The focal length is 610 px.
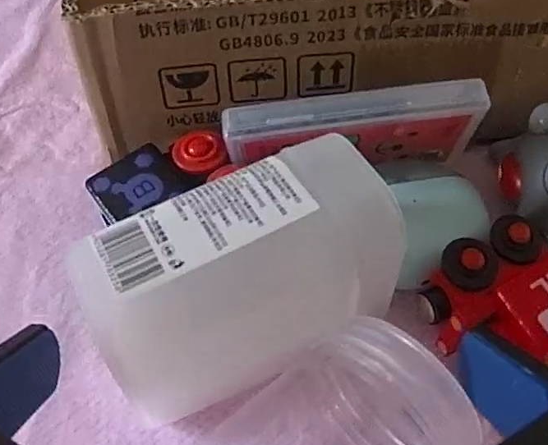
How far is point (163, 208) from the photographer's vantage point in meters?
0.16

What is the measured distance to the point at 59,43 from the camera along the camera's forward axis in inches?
11.94

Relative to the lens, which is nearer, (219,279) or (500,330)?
(219,279)

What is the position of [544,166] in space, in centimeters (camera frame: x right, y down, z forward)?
(9.9, -2.0, 20.9)

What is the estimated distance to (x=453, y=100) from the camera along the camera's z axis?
0.629 ft

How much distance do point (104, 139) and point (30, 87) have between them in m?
0.08

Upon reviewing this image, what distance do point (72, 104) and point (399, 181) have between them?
0.507 feet

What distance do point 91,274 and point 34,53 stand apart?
0.666 feet

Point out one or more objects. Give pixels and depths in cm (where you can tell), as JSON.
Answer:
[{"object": "red toy truck", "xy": [522, 292], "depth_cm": 17.8}, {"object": "teal case", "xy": [440, 210], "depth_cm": 20.6}, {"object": "dark cube", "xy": [136, 194]}, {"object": "red card case", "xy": [350, 128]}, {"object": "white plastic container", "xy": [243, 268], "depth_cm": 14.8}]

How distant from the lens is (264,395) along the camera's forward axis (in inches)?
7.44

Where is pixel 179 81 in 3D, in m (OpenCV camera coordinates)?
(-0.033, -0.049, 0.210)

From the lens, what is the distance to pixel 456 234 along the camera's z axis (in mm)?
201

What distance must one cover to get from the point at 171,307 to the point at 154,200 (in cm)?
6.8

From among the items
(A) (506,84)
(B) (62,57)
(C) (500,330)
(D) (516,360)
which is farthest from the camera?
(B) (62,57)

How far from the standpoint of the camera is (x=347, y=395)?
0.615 ft

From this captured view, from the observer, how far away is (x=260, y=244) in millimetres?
149

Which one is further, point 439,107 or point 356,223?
point 439,107

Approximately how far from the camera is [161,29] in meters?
0.19
